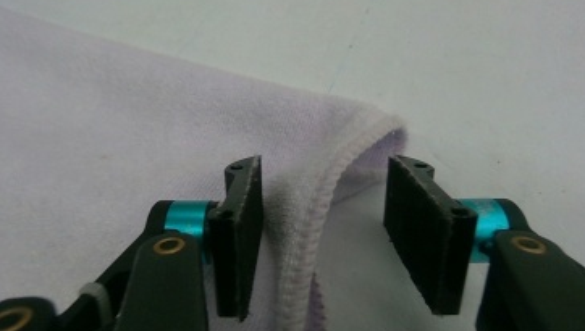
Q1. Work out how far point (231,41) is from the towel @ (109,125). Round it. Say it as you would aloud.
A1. six centimetres

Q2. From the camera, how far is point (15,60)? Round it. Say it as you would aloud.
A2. seventeen centimetres

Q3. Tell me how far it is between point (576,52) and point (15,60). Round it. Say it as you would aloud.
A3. twenty-five centimetres

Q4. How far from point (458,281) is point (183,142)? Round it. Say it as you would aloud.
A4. nine centimetres

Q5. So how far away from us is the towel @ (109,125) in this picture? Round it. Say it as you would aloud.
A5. fourteen centimetres

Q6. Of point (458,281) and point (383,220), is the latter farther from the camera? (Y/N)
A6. Y

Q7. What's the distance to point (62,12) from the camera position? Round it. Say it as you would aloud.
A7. nineteen centimetres

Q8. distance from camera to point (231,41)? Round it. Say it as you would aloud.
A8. sixteen centimetres

